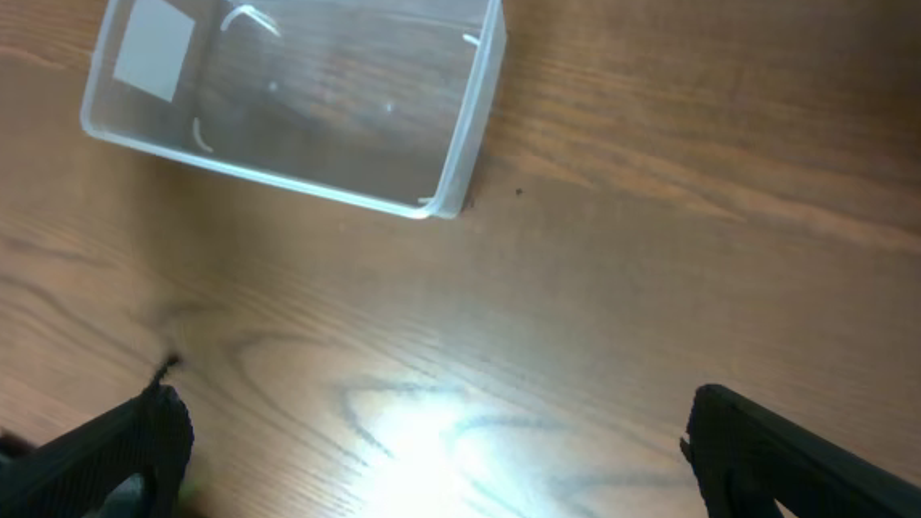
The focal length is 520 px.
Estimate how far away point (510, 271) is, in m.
0.410
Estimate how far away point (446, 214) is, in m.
0.406
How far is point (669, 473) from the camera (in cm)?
36.5
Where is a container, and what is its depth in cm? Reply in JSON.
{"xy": [294, 71], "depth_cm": 48.0}
